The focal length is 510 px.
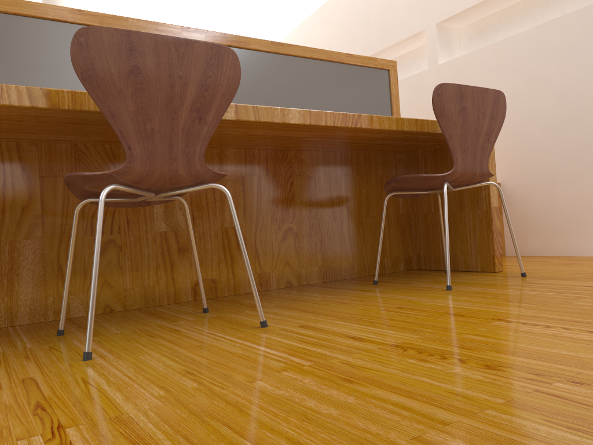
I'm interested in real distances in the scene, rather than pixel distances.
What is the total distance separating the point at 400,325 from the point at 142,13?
21.4 feet

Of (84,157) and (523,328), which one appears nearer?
(523,328)

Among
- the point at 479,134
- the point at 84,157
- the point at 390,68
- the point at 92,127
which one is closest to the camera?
the point at 92,127

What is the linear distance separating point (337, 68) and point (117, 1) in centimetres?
504

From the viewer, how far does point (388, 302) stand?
59.4 inches

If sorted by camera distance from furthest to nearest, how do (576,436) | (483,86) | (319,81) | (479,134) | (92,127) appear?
(483,86), (319,81), (479,134), (92,127), (576,436)

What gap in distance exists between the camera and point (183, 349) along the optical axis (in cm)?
106

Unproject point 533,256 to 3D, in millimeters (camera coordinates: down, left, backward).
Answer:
(181, -1267, -2750)

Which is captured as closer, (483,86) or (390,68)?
(390,68)

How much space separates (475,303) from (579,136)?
1609 millimetres

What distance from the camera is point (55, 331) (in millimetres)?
1397

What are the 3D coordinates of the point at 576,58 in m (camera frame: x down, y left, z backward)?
(-0.81, -1.38, -2.53)

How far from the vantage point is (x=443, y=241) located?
2168 mm

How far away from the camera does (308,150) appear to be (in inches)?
84.4

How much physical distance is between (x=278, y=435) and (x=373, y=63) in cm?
213

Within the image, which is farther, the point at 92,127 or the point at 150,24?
the point at 150,24

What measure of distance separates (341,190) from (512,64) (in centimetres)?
136

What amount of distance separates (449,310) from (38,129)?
3.96 ft

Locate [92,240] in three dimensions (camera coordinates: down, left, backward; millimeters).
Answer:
(58, 667, -1678)

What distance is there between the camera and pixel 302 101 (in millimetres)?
2211

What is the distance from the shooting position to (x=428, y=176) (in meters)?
1.76

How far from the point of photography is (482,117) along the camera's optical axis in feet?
5.92

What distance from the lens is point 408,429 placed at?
0.58 meters
